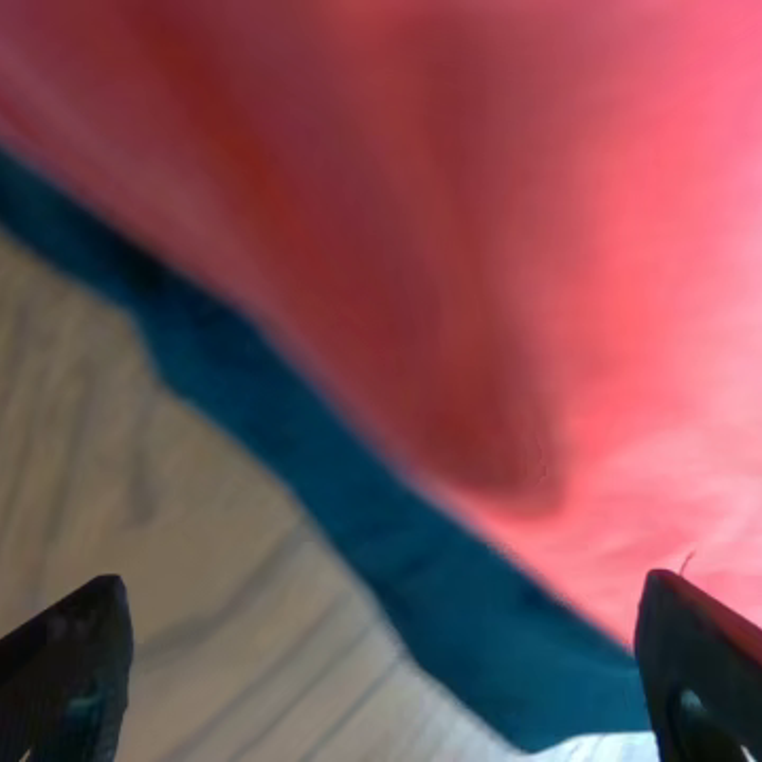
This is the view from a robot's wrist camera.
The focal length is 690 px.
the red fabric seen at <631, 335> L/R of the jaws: right
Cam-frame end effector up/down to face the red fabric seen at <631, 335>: up
